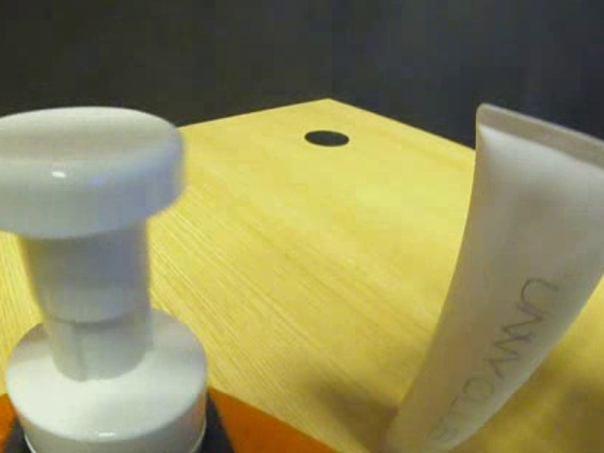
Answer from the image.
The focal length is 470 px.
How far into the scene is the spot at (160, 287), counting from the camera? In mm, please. 285 mm or so.
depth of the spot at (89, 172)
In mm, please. Close to 58 mm.
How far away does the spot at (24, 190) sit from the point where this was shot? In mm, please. I'd estimate 55 mm.
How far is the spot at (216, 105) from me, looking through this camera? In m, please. Its depth is about 0.552 m.
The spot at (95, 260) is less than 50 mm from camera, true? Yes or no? No
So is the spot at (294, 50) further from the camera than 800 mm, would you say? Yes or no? No
